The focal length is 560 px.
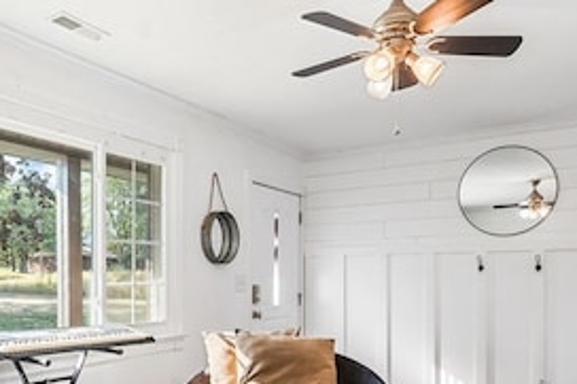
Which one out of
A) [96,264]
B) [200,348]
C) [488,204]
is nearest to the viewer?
[96,264]

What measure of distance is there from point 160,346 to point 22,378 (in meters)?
1.14

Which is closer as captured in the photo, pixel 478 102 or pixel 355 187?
pixel 478 102

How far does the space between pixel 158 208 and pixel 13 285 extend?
1.08 m

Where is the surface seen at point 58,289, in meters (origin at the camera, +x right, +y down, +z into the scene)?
(-1.35, 0.57, 3.09)

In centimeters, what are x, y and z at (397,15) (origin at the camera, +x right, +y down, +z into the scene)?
(39, -64, 233)

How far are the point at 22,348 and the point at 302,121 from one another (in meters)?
2.82

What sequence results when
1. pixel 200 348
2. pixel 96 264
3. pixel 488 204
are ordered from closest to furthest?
1. pixel 96 264
2. pixel 200 348
3. pixel 488 204

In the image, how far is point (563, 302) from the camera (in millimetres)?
4437

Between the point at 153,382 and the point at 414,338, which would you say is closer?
the point at 153,382

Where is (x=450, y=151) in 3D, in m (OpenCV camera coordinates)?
(1.29, -0.28, 4.95)

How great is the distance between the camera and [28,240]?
3005mm

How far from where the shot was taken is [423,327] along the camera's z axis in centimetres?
483

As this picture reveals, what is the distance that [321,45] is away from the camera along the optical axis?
3.07 m

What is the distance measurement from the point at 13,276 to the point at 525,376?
3.80 m

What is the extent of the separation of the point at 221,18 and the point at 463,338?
3.29 meters

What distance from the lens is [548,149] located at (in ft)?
15.2

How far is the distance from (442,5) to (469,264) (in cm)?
301

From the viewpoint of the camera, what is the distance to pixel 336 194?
537 cm

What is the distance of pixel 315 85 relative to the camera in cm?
368

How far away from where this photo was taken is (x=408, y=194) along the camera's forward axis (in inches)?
200

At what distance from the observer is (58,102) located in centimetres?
297
